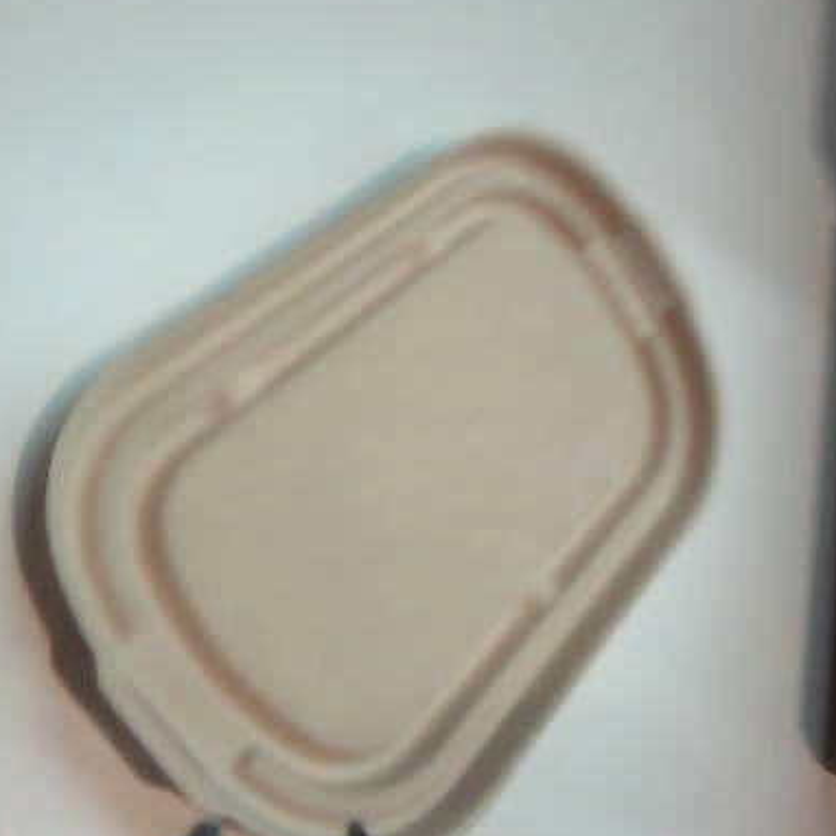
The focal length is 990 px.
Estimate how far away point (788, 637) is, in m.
0.310
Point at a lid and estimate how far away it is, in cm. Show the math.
Location: (357, 508)
Opposite edges: (253, 277), (538, 721)
Span in the image = sqrt((538 - 253)^2 + (721 - 277)^2) = 528 px
Actual span ≈ 12.4 cm
Distance from the camera = focal length * actual span / span in the image = 990 * 12.4 / 528 = 23.2 cm
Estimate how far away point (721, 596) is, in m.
0.297
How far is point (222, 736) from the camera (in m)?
0.199
